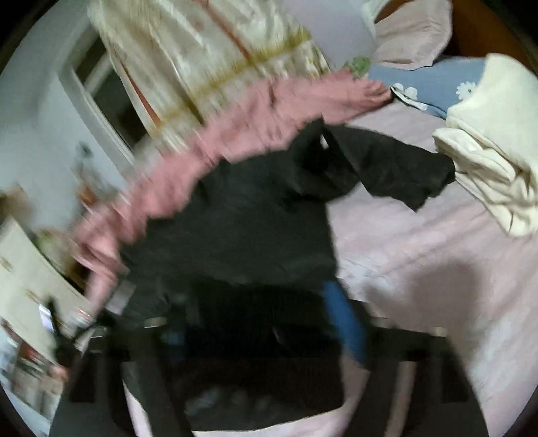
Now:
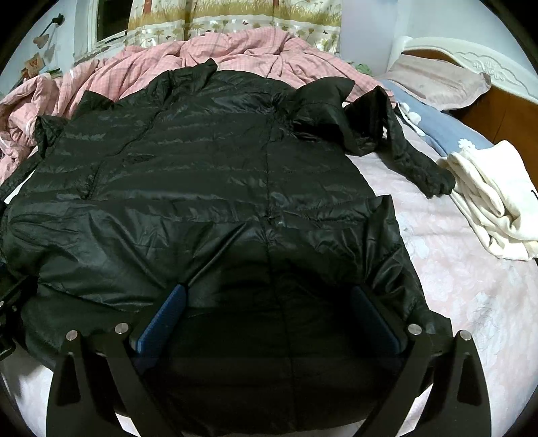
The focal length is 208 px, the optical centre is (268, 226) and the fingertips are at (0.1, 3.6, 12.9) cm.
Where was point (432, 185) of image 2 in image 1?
[412, 197]
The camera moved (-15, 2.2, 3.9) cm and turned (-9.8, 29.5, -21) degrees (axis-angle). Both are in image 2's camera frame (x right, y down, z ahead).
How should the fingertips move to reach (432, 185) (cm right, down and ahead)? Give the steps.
Match in image 1: (412, 197)
Lens distortion: too large to triangulate
Depth by eye: about 20.2 cm
Right of the camera: about 21.2 cm
Down from the camera: about -5.3 cm
Offset = (right, down, depth) - fingertips = (21.2, -5.3, 20.2) - (0.1, 3.6, 12.9) = (21.1, -8.9, 7.3) cm
Would closing now pinch that exact spot? no
